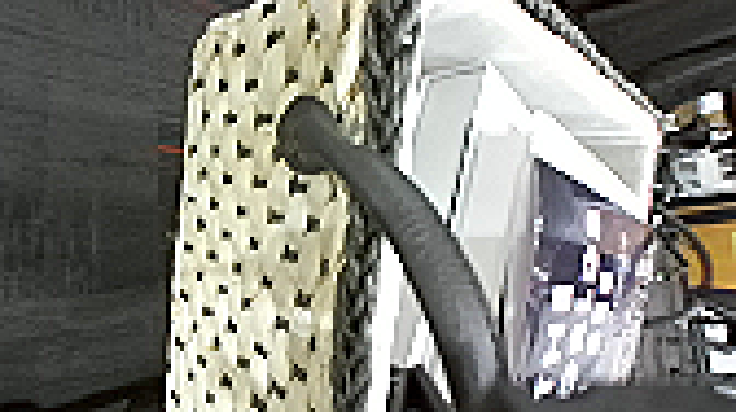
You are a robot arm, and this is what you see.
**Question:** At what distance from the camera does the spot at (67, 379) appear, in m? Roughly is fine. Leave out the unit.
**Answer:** 0.57

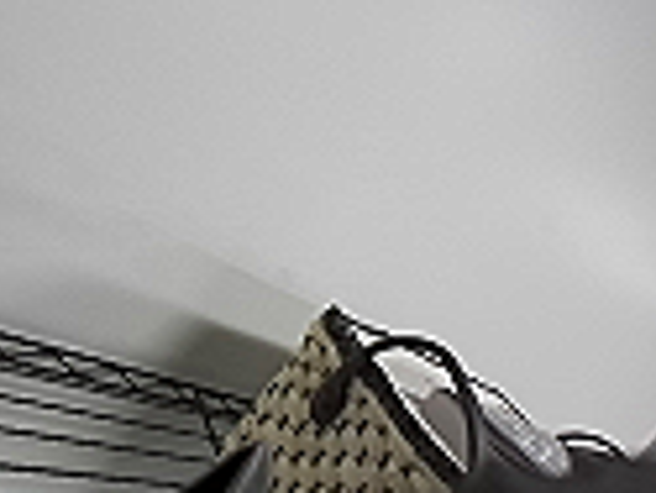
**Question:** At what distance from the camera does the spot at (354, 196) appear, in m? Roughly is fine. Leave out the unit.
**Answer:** 0.55

